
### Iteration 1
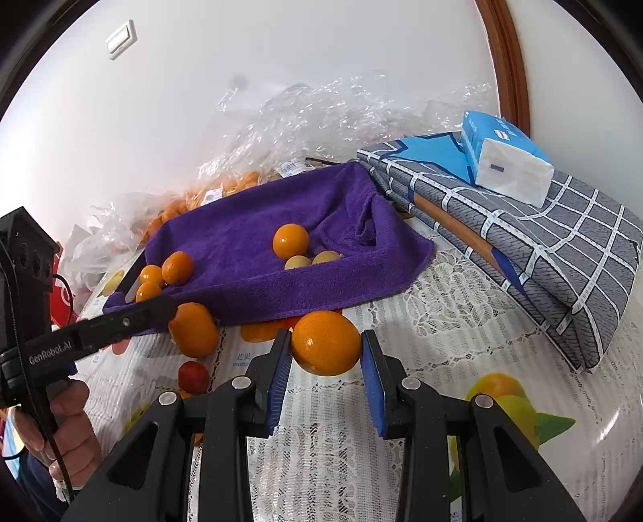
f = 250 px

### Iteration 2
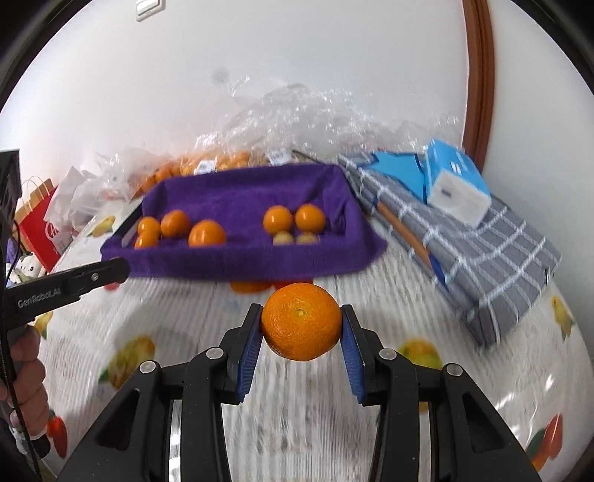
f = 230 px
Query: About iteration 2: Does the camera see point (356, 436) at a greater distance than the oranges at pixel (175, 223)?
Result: No
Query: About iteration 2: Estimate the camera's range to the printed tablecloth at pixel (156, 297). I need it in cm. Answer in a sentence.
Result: Seen from the camera, the printed tablecloth at pixel (156, 297) lies at a depth of 21.1 centimeters.

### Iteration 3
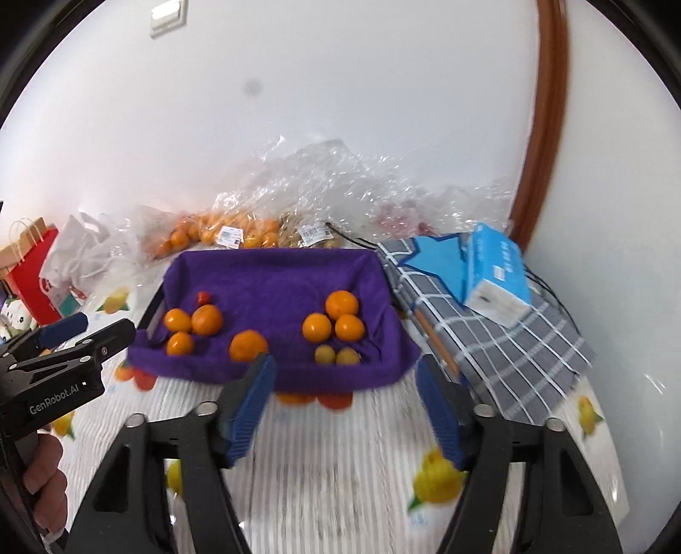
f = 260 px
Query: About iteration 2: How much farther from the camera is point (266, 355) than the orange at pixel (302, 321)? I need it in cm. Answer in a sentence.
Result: The depth gap between the orange at pixel (302, 321) and the farther point (266, 355) is 6.6 centimeters.
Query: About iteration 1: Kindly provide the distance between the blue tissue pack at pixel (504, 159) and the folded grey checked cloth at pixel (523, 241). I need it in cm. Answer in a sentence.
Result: A straight line from the blue tissue pack at pixel (504, 159) to the folded grey checked cloth at pixel (523, 241) would be 11.5 centimeters long.

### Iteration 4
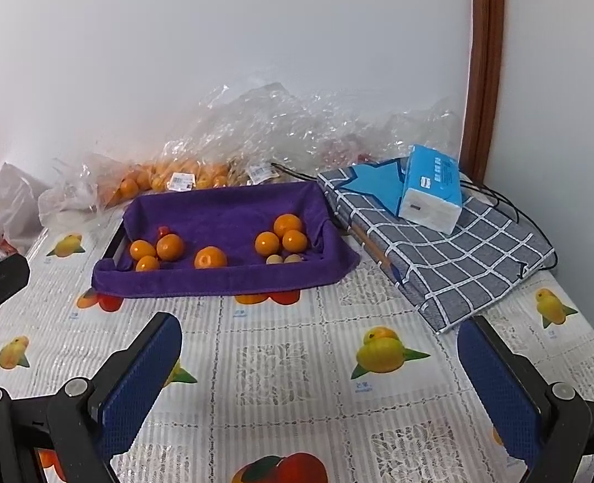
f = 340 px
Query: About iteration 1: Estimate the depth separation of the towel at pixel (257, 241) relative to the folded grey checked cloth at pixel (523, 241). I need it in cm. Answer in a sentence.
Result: The front-to-back separation from the folded grey checked cloth at pixel (523, 241) back to the towel at pixel (257, 241) is 15.3 centimeters.
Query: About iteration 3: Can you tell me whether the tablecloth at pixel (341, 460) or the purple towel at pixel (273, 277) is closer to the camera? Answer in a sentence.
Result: Of the tablecloth at pixel (341, 460) and the purple towel at pixel (273, 277), the shallower in depth is the tablecloth.

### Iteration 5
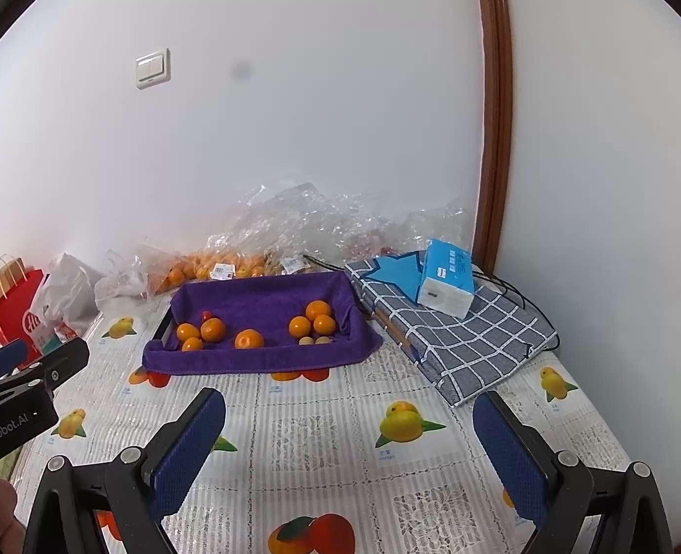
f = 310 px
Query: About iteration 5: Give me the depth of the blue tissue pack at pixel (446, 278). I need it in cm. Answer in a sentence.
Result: The camera is separated from the blue tissue pack at pixel (446, 278) by 46.9 centimeters.
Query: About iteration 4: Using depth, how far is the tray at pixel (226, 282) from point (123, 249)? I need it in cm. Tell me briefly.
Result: The tray at pixel (226, 282) and point (123, 249) are 20.6 centimeters apart.

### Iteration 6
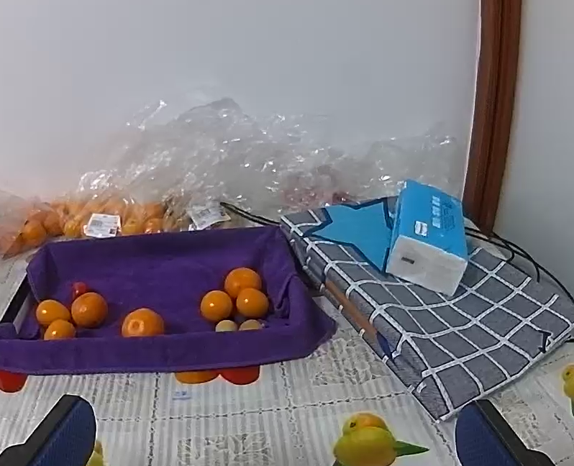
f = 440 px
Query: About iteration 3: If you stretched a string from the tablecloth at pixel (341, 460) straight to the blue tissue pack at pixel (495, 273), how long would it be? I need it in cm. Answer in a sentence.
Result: Taking depth into account, the tablecloth at pixel (341, 460) and the blue tissue pack at pixel (495, 273) are 28.6 centimeters apart.
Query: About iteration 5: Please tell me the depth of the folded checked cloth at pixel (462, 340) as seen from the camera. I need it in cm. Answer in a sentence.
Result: From where the picture was taken, the folded checked cloth at pixel (462, 340) is about 42.5 centimeters away.
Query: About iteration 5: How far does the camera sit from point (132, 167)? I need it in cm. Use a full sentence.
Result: The distance between the camera and point (132, 167) comes out to 58.4 centimeters.
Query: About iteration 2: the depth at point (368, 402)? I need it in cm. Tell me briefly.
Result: Looking through the camera, point (368, 402) is about 6.3 centimeters away.
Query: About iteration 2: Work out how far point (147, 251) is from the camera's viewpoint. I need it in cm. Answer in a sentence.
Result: From where the picture was taken, point (147, 251) is about 21.2 centimeters away.
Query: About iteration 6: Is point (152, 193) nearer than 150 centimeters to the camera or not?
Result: Yes
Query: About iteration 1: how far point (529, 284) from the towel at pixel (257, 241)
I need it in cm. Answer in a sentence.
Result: Measured in 3D, the distance from point (529, 284) to the towel at pixel (257, 241) is 26.1 centimeters.
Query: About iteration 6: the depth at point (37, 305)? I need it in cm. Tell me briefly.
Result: The picture puts point (37, 305) at a depth of 47.2 centimeters.
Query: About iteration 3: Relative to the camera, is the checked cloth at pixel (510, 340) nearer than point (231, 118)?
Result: Yes
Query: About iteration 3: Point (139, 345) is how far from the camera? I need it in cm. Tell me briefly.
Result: Looking through the camera, point (139, 345) is about 24.7 centimeters away.
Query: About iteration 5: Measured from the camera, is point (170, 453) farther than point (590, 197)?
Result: No
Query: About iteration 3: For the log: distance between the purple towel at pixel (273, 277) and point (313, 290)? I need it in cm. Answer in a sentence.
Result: The estimated distance from point (313, 290) to the purple towel at pixel (273, 277) is 7.2 centimeters.
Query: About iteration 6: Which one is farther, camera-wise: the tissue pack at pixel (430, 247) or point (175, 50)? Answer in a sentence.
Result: Between the tissue pack at pixel (430, 247) and point (175, 50), the more distant from the lens is point (175, 50).
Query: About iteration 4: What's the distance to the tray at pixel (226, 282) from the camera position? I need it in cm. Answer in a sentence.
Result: The distance from the camera to the tray at pixel (226, 282) is 41.5 centimeters.
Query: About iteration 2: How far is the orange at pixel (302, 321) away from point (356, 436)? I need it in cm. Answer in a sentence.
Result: As the crow flies, the orange at pixel (302, 321) to point (356, 436) is 9.9 centimeters.
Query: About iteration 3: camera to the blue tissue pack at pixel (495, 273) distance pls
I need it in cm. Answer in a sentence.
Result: From where the picture was taken, the blue tissue pack at pixel (495, 273) is about 30.2 centimeters away.
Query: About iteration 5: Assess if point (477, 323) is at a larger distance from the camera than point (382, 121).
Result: No
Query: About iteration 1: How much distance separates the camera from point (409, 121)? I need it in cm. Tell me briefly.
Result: Along the camera's viewing axis, point (409, 121) is 36.6 centimeters out.
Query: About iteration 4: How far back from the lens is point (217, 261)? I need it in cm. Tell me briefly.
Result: The z-distance from the camera to point (217, 261) is 42.5 centimeters.
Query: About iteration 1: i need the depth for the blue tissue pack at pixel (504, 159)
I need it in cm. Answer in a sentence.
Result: The z-distance from the camera to the blue tissue pack at pixel (504, 159) is 17.3 centimeters.
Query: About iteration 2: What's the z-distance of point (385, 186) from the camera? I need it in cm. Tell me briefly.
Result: The distance from the camera to point (385, 186) is 25.7 centimeters.
